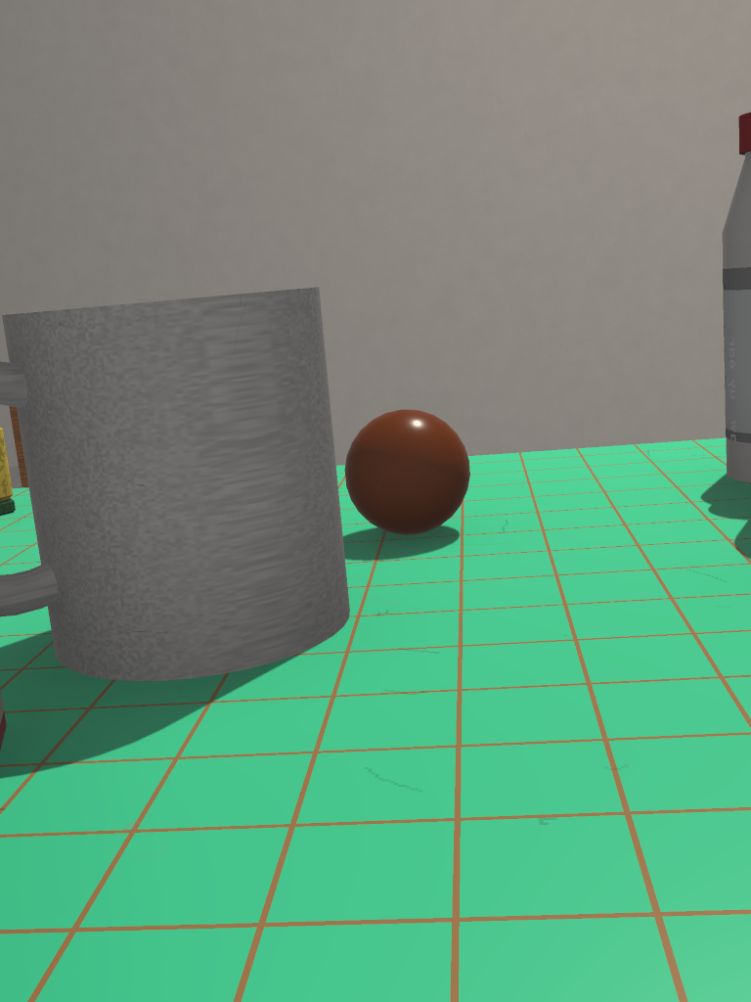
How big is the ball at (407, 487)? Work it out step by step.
True size ≈ 4.2 cm
Edges: (407, 409), (407, 534)
Apparent size = 534 − 409 = 125 px
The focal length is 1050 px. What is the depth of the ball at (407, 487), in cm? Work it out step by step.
Depth = focal length × true size ÷ apparent size = 1050 × 4.2 ÷ 125 = 35.3 cm
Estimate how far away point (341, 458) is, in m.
3.728
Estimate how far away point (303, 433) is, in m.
0.250
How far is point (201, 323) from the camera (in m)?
0.229
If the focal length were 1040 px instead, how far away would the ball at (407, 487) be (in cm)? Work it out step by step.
Depth = focal length × true size ÷ apparent size = 1040 × 4.2 ÷ 125 = 34.9 cm
